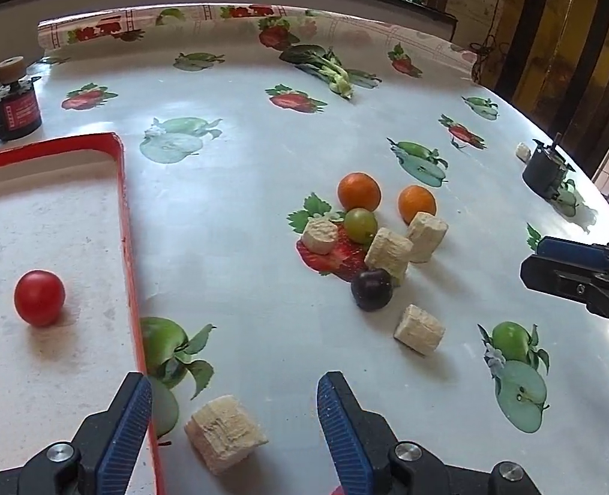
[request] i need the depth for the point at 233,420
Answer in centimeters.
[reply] 15.1 cm
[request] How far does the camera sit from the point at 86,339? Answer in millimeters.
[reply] 180 mm
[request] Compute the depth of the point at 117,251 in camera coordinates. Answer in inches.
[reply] 9.1 in
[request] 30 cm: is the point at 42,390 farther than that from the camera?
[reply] No
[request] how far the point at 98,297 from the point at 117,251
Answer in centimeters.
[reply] 4.1 cm
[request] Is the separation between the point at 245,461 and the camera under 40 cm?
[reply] Yes
